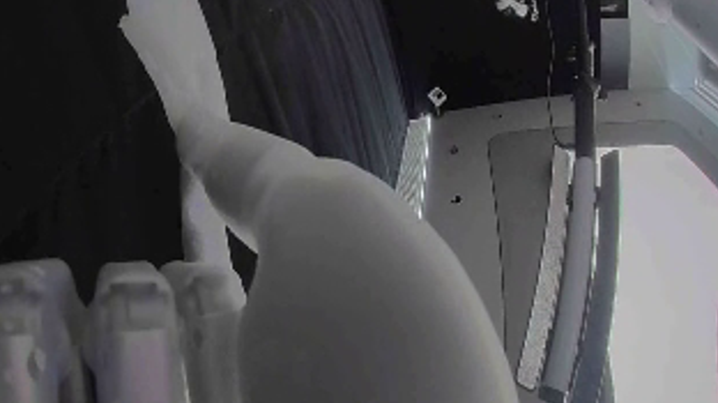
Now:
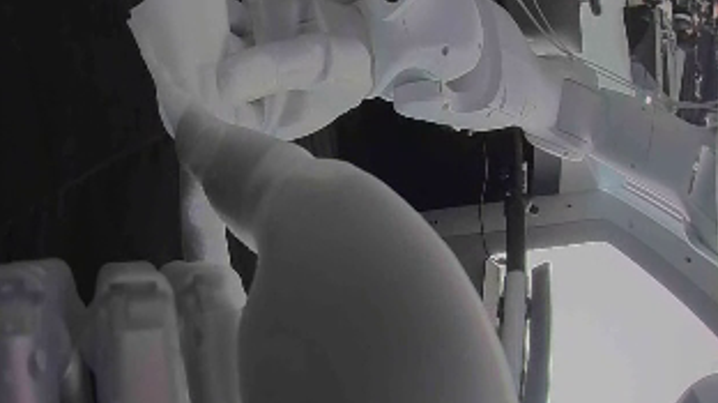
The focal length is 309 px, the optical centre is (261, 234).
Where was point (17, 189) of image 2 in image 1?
[82, 125]
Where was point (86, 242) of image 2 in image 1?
[154, 162]
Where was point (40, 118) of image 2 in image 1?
[95, 53]
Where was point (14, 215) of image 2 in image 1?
[83, 149]
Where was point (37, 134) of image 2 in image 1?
[95, 69]
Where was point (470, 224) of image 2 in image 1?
[539, 117]
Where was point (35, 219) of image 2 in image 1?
[103, 149]
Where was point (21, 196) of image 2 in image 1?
[87, 130]
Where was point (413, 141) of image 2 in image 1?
[472, 28]
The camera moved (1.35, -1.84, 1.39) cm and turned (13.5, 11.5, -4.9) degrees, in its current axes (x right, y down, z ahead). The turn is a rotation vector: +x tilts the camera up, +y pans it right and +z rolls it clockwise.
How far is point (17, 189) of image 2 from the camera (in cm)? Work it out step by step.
Same point in image 1: (82, 125)
Lens distortion: too large to triangulate
Depth ≈ 47.0 cm
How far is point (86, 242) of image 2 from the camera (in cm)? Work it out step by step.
Same point in image 1: (154, 162)
Lens distortion: too large to triangulate
Depth ≈ 62.0 cm
